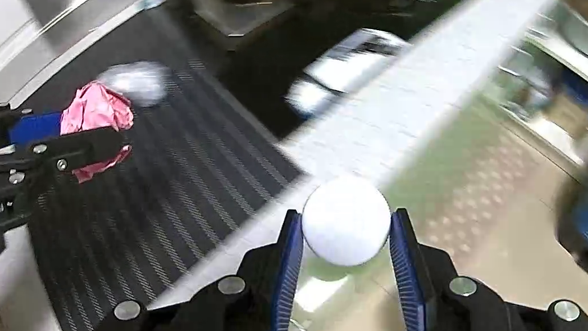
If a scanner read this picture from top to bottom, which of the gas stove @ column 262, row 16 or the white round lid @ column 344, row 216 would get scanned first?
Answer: The gas stove.
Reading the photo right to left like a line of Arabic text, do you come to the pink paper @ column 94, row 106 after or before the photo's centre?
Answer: After.
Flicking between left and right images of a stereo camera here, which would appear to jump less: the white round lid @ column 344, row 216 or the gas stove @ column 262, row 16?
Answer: The gas stove.
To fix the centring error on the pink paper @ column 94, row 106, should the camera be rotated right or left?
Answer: Left.
